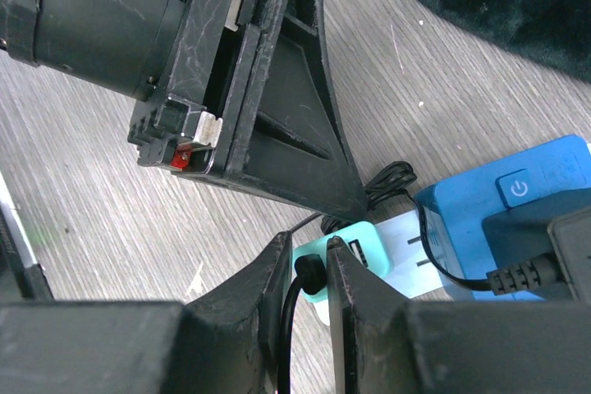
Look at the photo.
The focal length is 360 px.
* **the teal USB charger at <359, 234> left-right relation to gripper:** right
